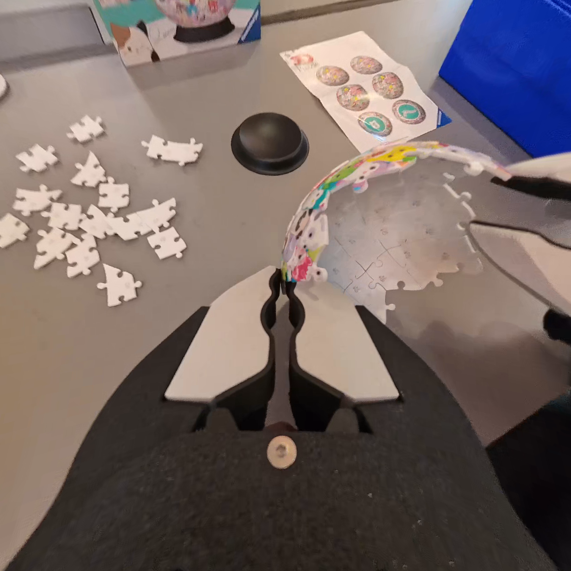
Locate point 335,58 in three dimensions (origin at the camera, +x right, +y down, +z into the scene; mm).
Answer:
(73, -327, 345)

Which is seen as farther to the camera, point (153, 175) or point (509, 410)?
point (153, 175)

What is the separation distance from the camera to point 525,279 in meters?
0.11

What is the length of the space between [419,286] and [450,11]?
1.811 feet

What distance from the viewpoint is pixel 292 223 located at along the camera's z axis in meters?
0.12

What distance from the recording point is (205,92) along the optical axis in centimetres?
30.4

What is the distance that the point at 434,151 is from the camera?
97 mm

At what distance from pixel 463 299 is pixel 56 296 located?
380mm

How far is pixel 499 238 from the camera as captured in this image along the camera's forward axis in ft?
0.36

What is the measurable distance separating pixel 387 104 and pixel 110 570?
1.434ft

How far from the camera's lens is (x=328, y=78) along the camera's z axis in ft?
1.08

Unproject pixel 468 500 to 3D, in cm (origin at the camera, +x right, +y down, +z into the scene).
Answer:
(3.3, 3.8, 4.3)

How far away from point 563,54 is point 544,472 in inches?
15.65

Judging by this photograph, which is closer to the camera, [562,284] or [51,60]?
[562,284]

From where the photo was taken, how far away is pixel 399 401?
62mm

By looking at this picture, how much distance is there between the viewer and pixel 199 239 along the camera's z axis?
0.24 m
